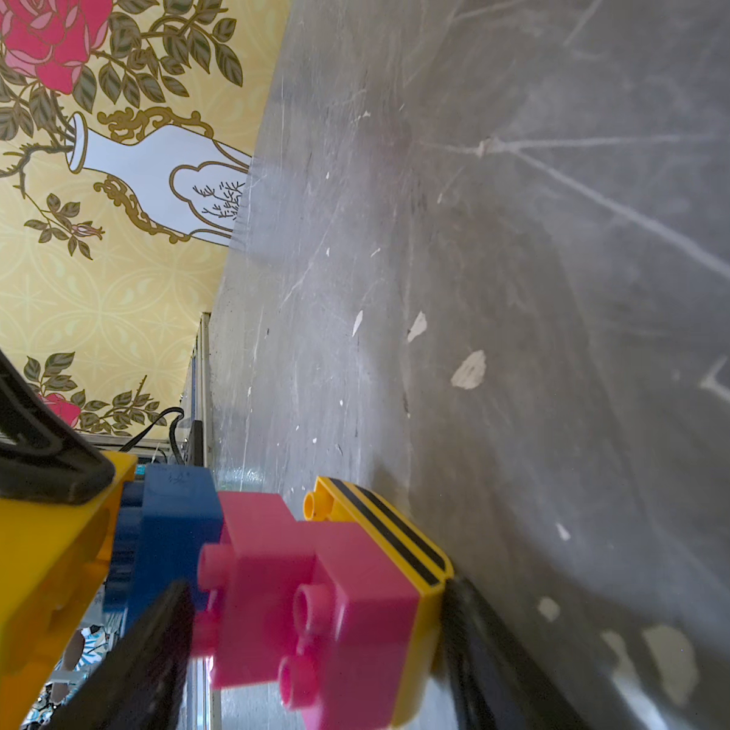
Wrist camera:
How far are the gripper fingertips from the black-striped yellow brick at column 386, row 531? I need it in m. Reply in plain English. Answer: Distance from the fingertips to the black-striped yellow brick at column 386, row 531: 0.029 m.
